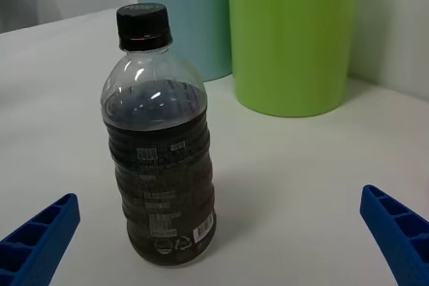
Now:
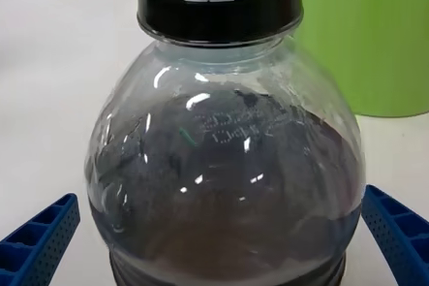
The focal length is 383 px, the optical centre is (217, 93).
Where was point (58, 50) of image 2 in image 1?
[71, 85]
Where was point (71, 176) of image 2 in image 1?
[85, 158]
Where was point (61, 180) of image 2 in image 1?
[79, 160]
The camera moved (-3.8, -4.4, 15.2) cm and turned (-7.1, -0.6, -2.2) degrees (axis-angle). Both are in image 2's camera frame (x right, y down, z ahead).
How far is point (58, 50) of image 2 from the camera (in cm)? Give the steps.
Match in image 1: (71, 85)
Lens distortion: small
Corrected for the turn = (71, 85) rotated by (7.1, 0.6, 2.2) degrees = (75, 32)
Parallax in y = 32 − 50 = -18 px
Pixels from centre = 32 − 93 = -61 px
Depth = (focal length × move down − pixels from centre × move ahead) ÷ parallax = (383 × (-4.4) − (-61) × 15.2) ÷ (-18) = (-1685.2 − (-927.2)) ÷ (-18) = -758 ÷ (-18) = 42.1 cm
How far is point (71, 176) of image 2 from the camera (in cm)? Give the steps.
Match in image 1: (85, 158)
Lens distortion: small
Corrected for the turn = (85, 158) rotated by (7.1, 0.6, 2.2) degrees = (90, 105)
Parallax in y = 105 − 176 = -71 px
Pixels from centre = 105 − 93 = 12 px
Depth = (focal length × move down − pixels from centre × move ahead) ÷ parallax = (383 × (-4.4) − 12 × 15.2) ÷ (-71) = (-1685.2 − 182.4) ÷ (-71) = -1867.6 ÷ (-71) = 26.3 cm
